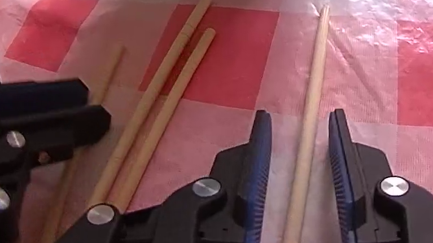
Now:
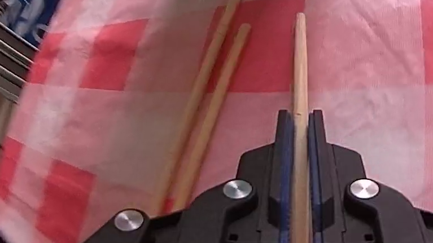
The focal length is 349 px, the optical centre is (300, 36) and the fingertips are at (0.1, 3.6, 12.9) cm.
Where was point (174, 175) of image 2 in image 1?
[115, 178]
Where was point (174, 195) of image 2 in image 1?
[113, 199]
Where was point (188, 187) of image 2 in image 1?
[130, 192]
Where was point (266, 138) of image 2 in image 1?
[240, 140]
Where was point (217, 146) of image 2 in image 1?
[165, 155]
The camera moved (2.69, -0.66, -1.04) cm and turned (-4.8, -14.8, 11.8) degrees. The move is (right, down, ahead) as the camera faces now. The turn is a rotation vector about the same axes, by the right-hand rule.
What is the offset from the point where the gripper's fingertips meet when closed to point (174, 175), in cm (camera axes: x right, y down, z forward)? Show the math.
In image 1: (115, 178)
Lens distortion: too large to triangulate
Depth by eye ≈ 14.9 cm
Right of the camera ≈ -6.0 cm
Down from the camera ≈ 6.6 cm
Offset = (right, down, depth) - fingertips = (-6.0, 6.6, 14.9) - (0.1, 3.6, 12.9) = (-6.1, 3.0, 2.0) cm
Would the fingertips close on that exact spot? no
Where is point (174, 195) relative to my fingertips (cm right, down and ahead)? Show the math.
In image 1: (113, 199)
Lens distortion: too large to triangulate
Depth by eye ≈ 14.3 cm
Right of the camera ≈ -5.9 cm
Down from the camera ≈ 7.4 cm
Offset = (right, down, depth) - fingertips = (-5.9, 7.4, 14.3) - (0.1, 3.6, 12.9) = (-6.0, 3.8, 1.4) cm
Would the fingertips close on that exact spot? no
